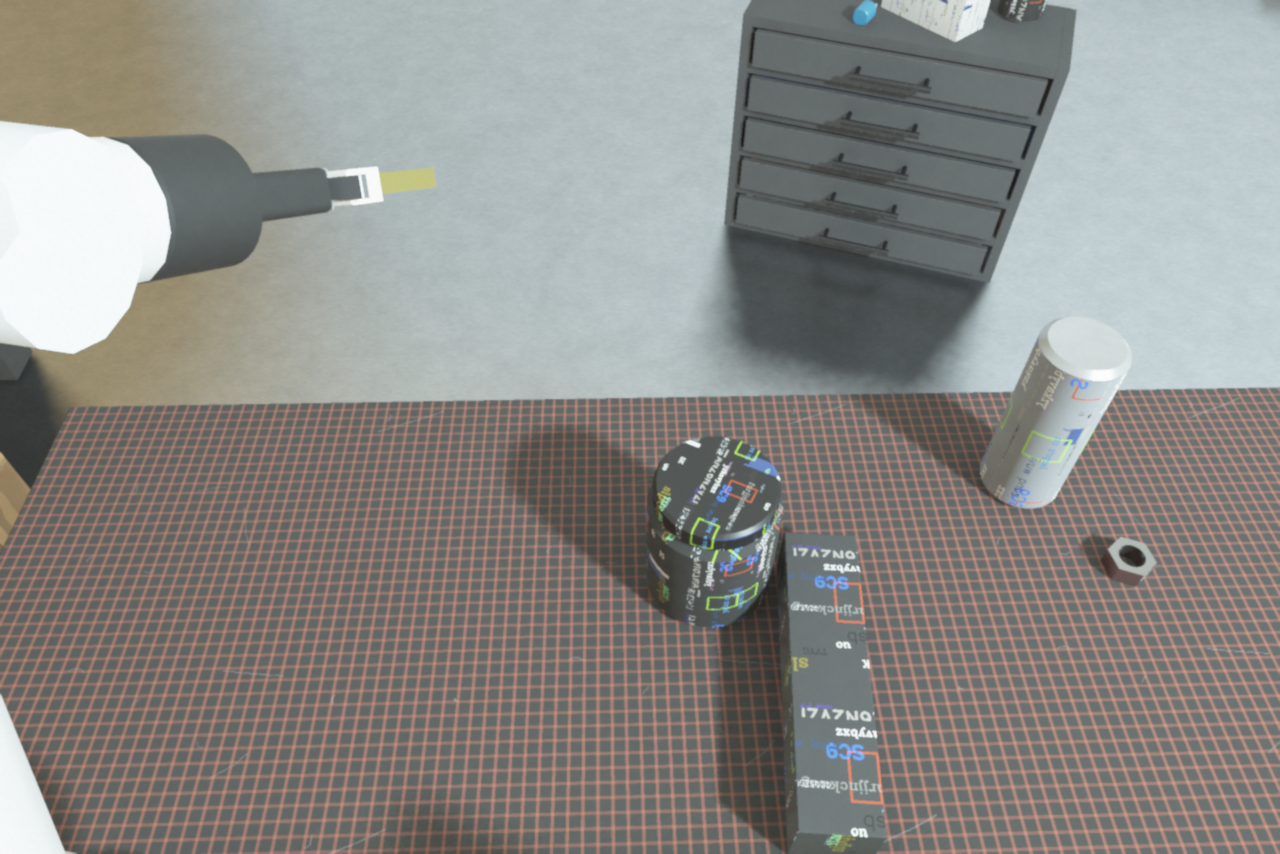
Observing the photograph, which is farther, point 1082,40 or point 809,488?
point 1082,40

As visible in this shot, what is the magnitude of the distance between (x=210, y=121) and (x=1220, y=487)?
215.5cm

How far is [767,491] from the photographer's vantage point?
529mm

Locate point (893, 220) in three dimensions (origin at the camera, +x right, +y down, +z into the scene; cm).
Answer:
(47.5, -38.7, 178.2)

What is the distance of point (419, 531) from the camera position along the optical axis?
2.066ft

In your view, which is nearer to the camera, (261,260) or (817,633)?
(817,633)

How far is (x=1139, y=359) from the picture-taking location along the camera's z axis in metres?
1.68

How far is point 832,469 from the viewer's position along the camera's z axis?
2.183ft

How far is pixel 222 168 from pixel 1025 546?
52.6 centimetres

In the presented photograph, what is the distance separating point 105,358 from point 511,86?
3.618 feet

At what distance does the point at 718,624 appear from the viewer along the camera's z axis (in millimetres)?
577

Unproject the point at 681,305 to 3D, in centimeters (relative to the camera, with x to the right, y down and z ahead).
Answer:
(7.7, -22.5, 176.4)

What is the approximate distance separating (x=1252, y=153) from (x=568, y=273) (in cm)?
154.2

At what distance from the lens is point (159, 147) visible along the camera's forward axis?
443 mm

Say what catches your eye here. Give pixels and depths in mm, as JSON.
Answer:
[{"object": "can", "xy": [1054, 410], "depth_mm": 570}, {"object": "nut", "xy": [1134, 555], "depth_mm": 614}]

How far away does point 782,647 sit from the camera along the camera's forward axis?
564mm

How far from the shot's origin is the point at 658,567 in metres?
0.56

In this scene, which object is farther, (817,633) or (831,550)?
(831,550)
